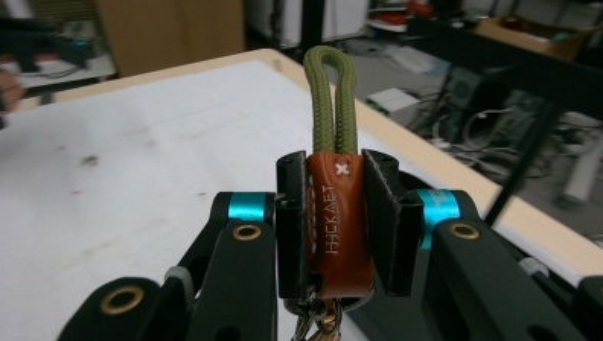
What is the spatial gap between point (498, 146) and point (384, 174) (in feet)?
5.832

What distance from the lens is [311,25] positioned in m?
1.337

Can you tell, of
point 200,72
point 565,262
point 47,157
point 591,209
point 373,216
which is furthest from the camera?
point 591,209

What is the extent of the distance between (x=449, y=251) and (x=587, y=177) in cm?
181.9

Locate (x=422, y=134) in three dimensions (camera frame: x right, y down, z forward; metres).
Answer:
(0.591, -0.175, 1.617)

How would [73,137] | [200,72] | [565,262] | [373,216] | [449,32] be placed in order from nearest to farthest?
1. [373,216]
2. [449,32]
3. [565,262]
4. [73,137]
5. [200,72]

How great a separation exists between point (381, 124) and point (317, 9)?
0.951m

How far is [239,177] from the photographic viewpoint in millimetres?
391

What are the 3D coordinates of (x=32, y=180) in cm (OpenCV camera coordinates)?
(-30.4, 1.1, 37.0)

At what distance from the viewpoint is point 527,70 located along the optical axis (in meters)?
0.210

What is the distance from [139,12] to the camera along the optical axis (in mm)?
1628

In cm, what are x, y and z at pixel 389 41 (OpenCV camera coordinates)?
(71.7, -105.6, 269.8)

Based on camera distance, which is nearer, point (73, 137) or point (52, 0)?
point (73, 137)

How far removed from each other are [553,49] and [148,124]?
2.421 meters

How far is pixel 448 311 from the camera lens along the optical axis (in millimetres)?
65

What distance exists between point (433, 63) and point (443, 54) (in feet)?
7.911

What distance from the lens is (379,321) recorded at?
24.0 cm

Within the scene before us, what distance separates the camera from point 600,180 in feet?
4.957

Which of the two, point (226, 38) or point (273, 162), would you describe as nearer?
point (273, 162)

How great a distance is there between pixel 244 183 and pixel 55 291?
19.6 cm

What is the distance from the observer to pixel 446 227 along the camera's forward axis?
6.7cm

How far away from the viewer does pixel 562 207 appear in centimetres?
136.7

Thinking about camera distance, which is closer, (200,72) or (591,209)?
(200,72)
